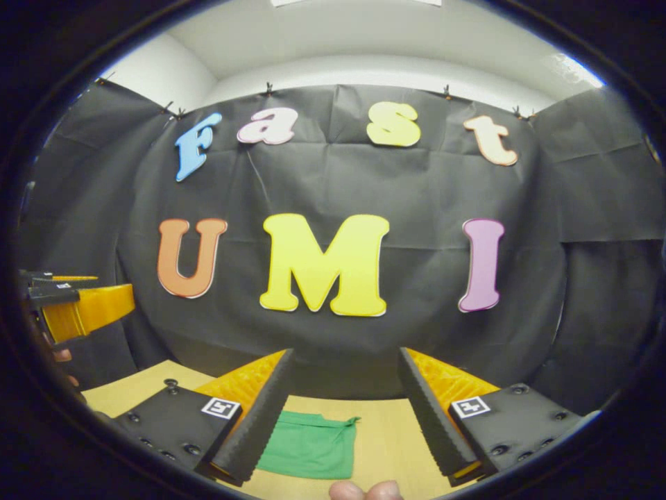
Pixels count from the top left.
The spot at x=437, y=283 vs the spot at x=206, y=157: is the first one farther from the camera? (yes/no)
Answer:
No
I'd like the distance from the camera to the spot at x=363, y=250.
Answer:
585mm
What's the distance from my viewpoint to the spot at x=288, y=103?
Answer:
706mm
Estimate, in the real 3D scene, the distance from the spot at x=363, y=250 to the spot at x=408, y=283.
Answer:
156mm
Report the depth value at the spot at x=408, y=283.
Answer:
559mm
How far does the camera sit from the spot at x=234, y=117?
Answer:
697mm
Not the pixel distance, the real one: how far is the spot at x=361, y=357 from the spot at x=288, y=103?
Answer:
1054mm
